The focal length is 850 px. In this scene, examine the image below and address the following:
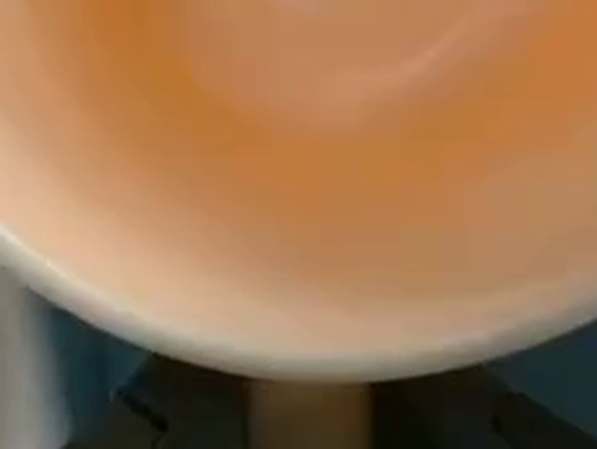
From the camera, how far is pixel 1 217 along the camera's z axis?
0.070 metres

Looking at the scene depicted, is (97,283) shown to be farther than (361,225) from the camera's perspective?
No

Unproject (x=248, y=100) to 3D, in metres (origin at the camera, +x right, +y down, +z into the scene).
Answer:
(-0.007, -0.018, 0.123)

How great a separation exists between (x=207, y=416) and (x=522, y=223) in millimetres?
34

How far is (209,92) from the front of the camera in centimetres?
12.1

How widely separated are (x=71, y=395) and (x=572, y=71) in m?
0.235

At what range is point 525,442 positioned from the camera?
0.230 ft

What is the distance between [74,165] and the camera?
88 mm

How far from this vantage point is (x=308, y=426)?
0.086 metres

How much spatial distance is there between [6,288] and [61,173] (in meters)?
0.235

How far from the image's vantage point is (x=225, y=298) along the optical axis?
0.076 metres

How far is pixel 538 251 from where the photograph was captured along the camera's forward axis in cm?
7.5

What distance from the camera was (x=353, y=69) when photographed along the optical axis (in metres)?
0.124

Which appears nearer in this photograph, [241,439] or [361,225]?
[241,439]

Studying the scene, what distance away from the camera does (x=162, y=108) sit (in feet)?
0.363

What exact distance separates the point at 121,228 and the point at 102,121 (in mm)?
22

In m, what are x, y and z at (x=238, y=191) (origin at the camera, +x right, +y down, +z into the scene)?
(-0.007, -0.004, 0.099)

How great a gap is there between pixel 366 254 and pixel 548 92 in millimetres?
35

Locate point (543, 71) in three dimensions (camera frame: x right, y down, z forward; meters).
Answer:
(0.030, -0.019, 0.107)
